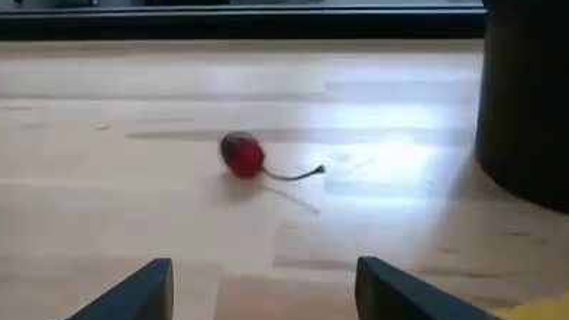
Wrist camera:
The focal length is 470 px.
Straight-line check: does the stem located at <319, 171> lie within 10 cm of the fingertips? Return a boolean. false
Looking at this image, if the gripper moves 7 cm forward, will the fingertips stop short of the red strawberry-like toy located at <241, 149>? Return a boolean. true
